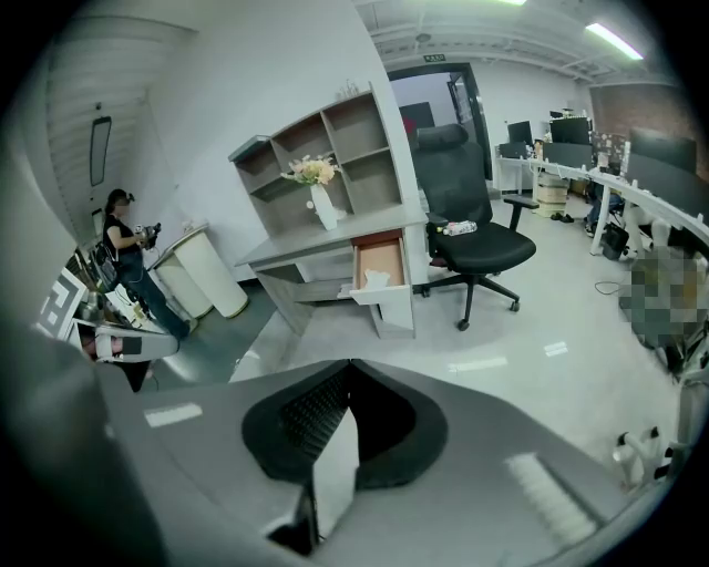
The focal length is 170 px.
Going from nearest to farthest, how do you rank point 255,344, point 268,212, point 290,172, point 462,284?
point 290,172 < point 255,344 < point 268,212 < point 462,284

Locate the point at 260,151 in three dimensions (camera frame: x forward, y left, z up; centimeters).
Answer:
(76.5, 53.5, 75.0)

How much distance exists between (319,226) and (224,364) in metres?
0.991

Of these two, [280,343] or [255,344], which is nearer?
[255,344]

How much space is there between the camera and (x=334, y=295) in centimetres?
108.1

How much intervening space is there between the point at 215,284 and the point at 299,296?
69.1 cm

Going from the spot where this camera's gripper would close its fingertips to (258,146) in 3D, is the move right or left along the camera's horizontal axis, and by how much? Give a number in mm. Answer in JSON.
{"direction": "left", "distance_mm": 508}

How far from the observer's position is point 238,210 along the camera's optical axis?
3.652 ft

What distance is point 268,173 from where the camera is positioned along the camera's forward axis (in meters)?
0.888

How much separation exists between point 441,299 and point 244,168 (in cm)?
157.5

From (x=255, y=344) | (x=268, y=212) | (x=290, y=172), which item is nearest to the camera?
(x=290, y=172)

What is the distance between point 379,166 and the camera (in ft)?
2.591

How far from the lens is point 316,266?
50.01 inches

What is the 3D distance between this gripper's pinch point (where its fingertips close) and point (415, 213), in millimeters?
631

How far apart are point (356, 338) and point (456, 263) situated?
74.9 cm

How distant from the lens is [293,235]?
0.921 metres

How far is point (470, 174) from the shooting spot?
0.853 m

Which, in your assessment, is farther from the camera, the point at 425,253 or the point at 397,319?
the point at 425,253

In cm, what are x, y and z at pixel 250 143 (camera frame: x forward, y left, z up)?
(65.3, 53.2, 71.3)

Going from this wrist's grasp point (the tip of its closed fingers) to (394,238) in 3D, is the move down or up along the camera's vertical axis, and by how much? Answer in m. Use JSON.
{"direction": "up", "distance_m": 0.216}

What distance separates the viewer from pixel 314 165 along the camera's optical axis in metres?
0.586

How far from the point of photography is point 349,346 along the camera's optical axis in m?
1.035

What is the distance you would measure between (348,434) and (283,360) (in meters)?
0.678

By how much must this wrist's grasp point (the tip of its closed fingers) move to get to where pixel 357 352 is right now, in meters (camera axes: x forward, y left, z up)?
(0.872, -0.035, -0.397)

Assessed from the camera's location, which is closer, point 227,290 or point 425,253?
point 425,253

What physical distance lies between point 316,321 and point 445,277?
108.2cm

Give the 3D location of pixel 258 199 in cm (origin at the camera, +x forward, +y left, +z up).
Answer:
(95.5, 61.5, 52.2)
